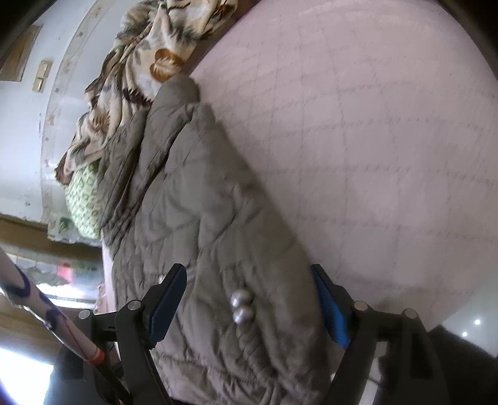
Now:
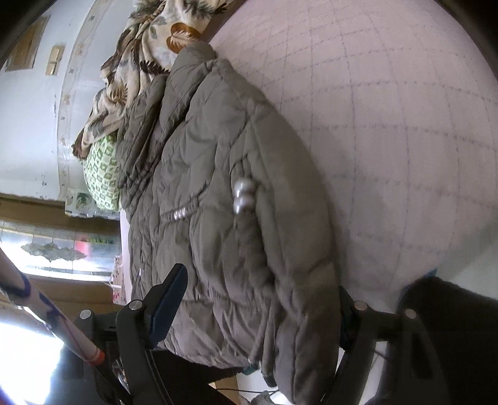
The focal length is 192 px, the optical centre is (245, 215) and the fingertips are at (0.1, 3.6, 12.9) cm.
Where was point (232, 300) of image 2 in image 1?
[231, 374]
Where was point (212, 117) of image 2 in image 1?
[193, 191]
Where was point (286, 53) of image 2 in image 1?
[274, 103]
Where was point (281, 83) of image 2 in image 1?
[268, 146]
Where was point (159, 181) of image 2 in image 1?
[141, 233]
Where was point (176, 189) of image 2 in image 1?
[160, 253]
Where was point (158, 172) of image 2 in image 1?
[139, 222]
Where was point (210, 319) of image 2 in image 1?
[202, 377]
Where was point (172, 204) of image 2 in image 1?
[156, 267]
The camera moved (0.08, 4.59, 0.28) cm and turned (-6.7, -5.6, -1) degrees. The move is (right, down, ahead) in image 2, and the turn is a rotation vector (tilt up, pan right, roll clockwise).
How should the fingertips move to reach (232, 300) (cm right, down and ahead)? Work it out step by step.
Match in image 1: (231, 374)
Lens distortion: too large to triangulate
Depth by eye ≈ 11.8 cm
Right of the camera ≈ -0.9 cm
Down from the camera ≈ 5.6 cm
Offset = (right, down, depth) − fingertips = (-0.9, 5.6, 11.8) − (0.1, 3.6, 12.9) = (-1.0, 2.0, -1.1) cm
Between the fingers? maybe
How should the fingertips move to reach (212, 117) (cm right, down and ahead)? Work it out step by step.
Match in image 1: (193, 191)
Lens distortion: too large to triangulate
Depth by eye ≈ 14.8 cm
Right of the camera ≈ -2.9 cm
Down from the camera ≈ -8.5 cm
Offset = (right, down, depth) − fingertips = (-2.9, -8.5, 14.8) − (0.1, 3.6, 12.9) = (-3.0, -12.1, 1.9) cm
Between the fingers? no
